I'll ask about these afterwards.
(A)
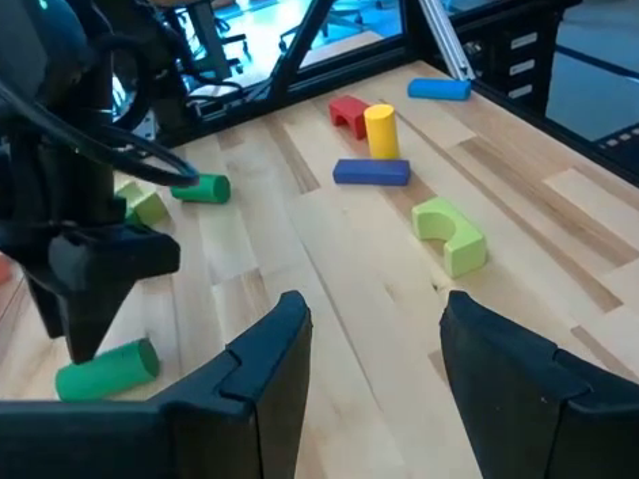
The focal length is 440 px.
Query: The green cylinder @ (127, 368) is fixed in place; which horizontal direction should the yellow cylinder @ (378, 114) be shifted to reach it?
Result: left
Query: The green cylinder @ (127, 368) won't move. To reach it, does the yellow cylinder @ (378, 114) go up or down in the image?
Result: down
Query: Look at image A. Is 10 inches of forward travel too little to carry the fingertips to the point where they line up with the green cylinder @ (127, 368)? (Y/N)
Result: N.
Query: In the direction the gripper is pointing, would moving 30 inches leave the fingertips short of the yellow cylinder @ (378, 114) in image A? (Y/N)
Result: N.
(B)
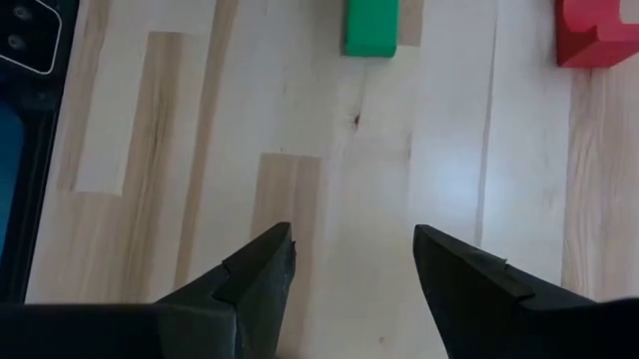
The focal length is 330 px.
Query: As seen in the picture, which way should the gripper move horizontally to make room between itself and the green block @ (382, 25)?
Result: left
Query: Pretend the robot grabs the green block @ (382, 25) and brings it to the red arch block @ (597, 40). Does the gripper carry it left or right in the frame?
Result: right
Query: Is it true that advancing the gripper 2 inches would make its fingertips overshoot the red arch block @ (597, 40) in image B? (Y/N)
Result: N.
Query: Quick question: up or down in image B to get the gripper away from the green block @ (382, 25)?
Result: down
